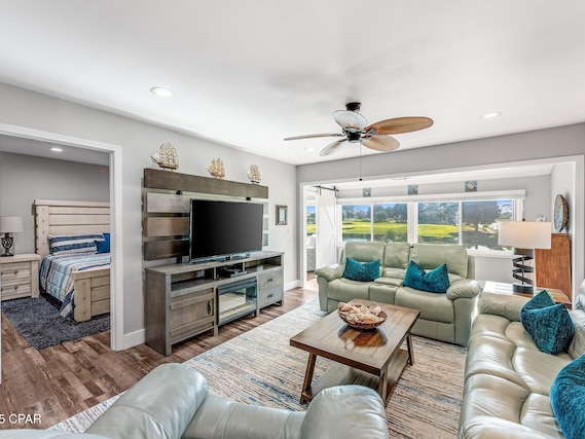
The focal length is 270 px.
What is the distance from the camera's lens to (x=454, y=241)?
19.2ft

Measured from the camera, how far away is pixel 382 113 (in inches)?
108

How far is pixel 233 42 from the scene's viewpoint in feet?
5.45

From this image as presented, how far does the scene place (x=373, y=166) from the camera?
4426 millimetres

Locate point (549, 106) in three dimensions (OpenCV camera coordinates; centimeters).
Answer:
(248, -109, 255)

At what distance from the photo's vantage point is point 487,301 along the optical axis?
2.47 m

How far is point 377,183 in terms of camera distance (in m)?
6.29

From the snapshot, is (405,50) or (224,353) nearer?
(405,50)

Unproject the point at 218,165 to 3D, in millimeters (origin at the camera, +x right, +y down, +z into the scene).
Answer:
(-1024, -757, 3744)

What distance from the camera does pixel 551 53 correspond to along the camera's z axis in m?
1.73

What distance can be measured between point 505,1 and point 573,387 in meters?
1.80

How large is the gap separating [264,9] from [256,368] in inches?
107

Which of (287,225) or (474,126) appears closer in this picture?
(474,126)

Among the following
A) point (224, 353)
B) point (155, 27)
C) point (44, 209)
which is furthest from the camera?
point (44, 209)

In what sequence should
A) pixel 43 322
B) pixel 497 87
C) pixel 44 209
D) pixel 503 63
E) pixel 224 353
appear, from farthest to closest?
pixel 44 209 → pixel 43 322 → pixel 224 353 → pixel 497 87 → pixel 503 63

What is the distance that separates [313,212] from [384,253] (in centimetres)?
278

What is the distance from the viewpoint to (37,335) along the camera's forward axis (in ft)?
10.4

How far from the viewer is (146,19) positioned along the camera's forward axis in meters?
1.47

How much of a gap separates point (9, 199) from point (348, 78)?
5898mm

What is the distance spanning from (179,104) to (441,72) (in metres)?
2.27

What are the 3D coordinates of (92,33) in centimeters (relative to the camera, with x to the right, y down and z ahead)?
(-117, -109, 159)

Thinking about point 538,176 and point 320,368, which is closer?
point 320,368

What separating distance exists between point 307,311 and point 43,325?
345cm
